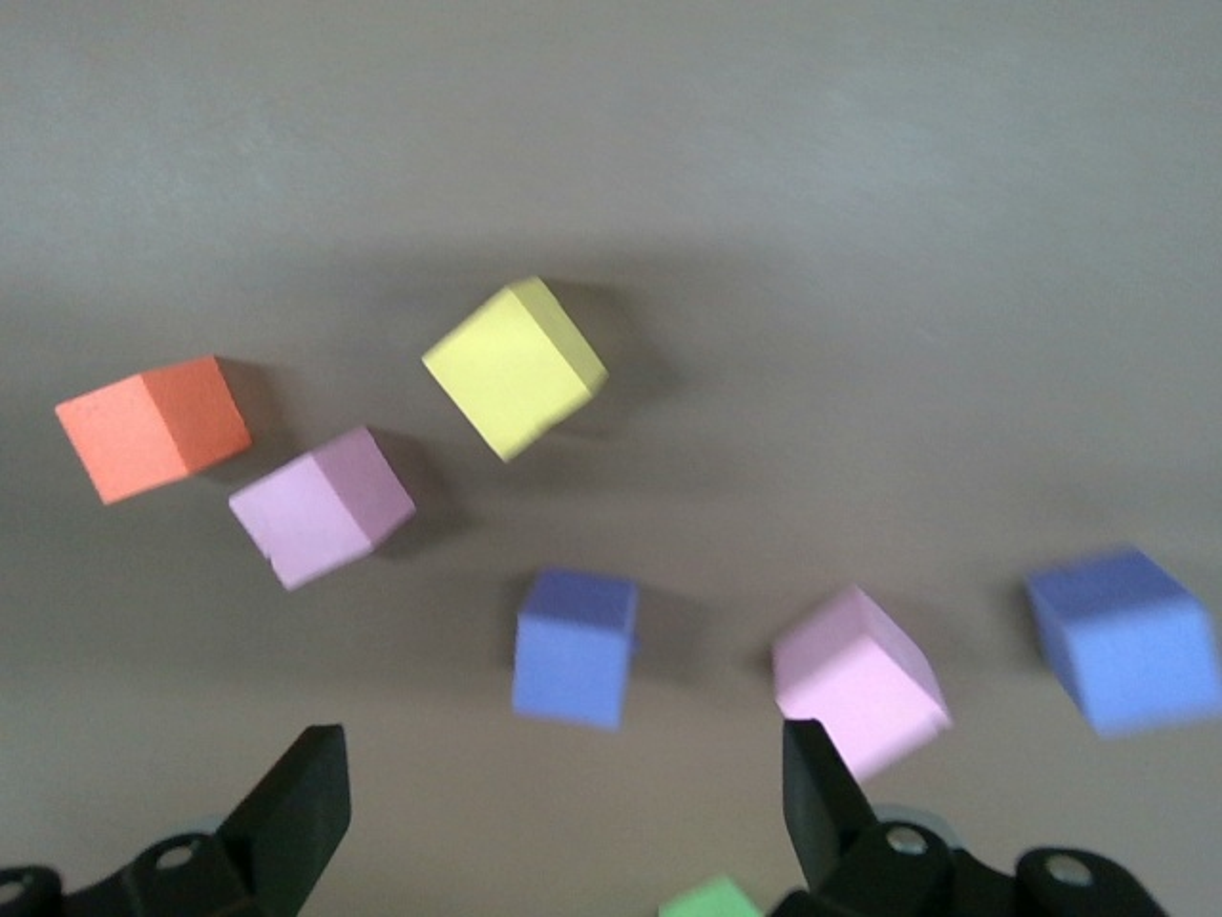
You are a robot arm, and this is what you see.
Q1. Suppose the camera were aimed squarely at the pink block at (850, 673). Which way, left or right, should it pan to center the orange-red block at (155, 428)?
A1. Left

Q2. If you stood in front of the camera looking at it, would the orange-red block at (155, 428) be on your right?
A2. Yes

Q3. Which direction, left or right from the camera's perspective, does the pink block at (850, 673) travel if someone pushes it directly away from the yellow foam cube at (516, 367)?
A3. Right

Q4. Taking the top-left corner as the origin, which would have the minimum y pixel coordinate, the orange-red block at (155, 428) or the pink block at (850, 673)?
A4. The orange-red block

